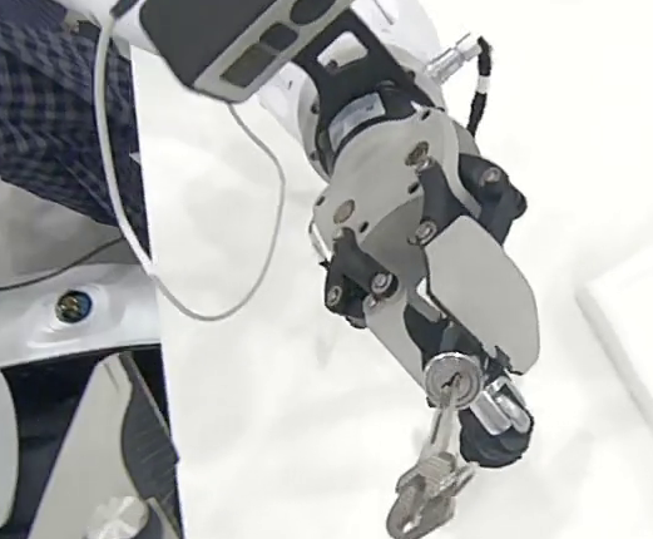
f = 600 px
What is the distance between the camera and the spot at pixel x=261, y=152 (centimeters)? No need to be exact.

59 centimeters

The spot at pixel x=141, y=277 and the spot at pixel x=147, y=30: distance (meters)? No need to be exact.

0.68 meters

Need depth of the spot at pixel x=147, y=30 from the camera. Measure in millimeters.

211 millimeters

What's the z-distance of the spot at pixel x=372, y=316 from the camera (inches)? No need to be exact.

9 inches

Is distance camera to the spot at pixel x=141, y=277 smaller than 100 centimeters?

Yep

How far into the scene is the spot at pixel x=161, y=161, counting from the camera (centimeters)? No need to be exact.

61 centimeters

